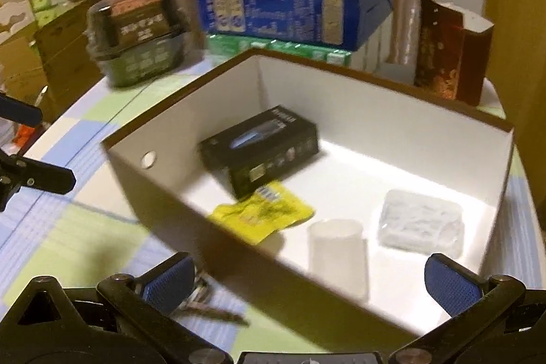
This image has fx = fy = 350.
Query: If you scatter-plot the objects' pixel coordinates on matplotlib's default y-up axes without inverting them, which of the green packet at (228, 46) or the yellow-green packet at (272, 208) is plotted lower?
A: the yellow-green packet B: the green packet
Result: B
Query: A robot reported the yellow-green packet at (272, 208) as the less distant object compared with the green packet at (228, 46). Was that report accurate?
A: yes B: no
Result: A
